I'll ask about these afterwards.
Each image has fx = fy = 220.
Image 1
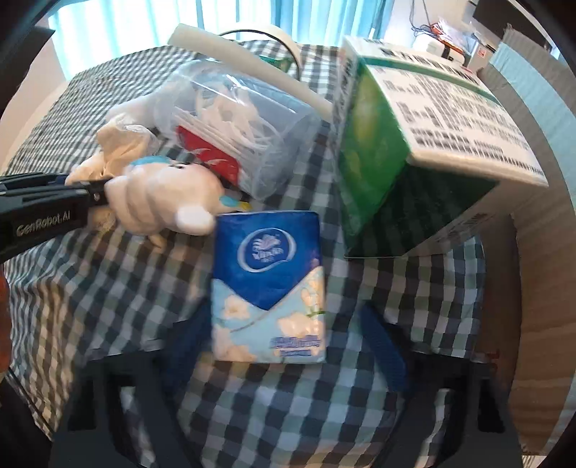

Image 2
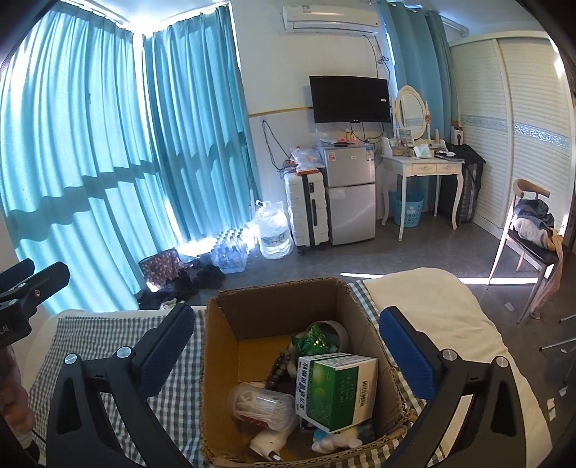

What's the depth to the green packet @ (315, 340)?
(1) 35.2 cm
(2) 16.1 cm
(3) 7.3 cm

1

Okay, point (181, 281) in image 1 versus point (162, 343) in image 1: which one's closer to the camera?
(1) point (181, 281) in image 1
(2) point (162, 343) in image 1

2

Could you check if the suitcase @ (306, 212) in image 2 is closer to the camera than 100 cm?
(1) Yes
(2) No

2

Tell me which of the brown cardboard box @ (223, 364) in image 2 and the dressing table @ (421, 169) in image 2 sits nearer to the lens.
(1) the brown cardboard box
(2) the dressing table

1

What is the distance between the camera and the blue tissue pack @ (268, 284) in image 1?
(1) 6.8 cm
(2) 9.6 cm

2

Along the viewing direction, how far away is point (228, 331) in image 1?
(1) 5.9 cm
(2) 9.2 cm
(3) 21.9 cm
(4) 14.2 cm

2

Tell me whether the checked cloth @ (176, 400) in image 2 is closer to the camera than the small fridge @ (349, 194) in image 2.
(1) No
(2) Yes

2

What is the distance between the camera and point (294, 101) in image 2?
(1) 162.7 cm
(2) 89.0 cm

1

